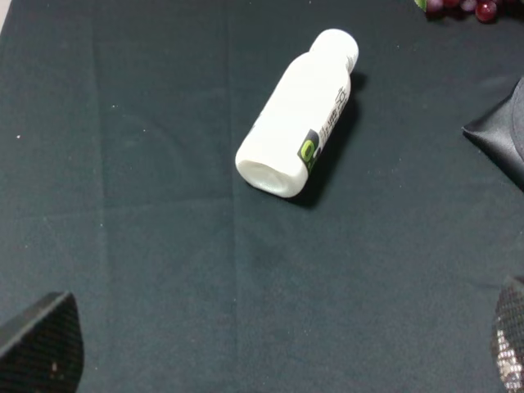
Prompt: Depth reading at the bottle? I need it in cm. No need to be exact. Reply in plain English.
Response: It's about 37 cm away.

Prompt: How long do you think the bottle is? I need it in cm. No need to be exact. Reply in plain English.
Response: About 15 cm, I think.

Prompt: Planning a pinch grasp: is the bottle narrower than the 10 cm finger gap?
Response: Yes.

Prompt: What distance separates the round white cap at (336, 41) from the camera? I need it in cm. No need to be exact. Reply in plain English.
Response: It's about 42 cm away.

Prompt: Based on this photo, what's the distance between the round white cap at (336, 41) and the bottle at (281, 149)? I need it in cm. No need to be exact. Reply in plain English.
Response: Best guess: 12 cm.

